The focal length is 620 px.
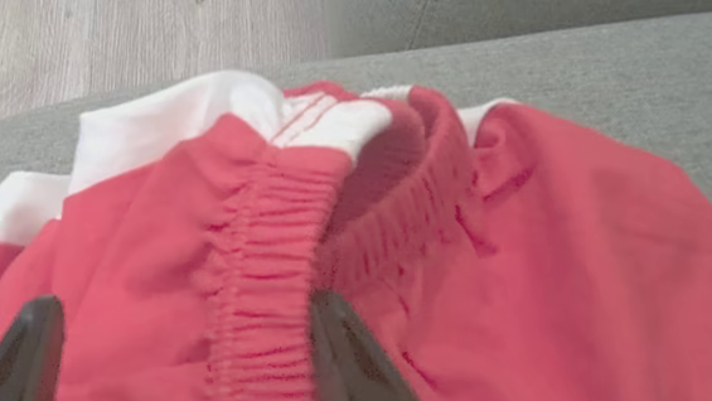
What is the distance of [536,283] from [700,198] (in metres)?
0.046

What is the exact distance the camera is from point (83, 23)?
2.241ft

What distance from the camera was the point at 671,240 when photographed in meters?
0.159

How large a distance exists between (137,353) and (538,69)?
0.178 m

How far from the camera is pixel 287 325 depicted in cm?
9.6

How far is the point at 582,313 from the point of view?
141 millimetres

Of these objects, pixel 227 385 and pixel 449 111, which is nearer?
pixel 227 385

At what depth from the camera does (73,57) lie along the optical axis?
0.662m

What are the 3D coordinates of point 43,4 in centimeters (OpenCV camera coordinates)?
(-37.0, -24.2, 69.6)

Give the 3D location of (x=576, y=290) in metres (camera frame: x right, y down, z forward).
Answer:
(0.044, 0.019, 0.143)

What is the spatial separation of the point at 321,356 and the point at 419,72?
0.164 metres

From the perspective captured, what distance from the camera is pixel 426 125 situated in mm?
152

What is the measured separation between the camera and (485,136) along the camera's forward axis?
16.8cm

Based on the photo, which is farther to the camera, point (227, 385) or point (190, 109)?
point (190, 109)

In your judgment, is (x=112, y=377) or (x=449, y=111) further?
(x=449, y=111)

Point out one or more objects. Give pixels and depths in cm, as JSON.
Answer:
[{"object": "garment", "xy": [511, 305], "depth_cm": 14.3}]

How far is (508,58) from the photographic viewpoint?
0.241m

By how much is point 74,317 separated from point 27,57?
665 mm
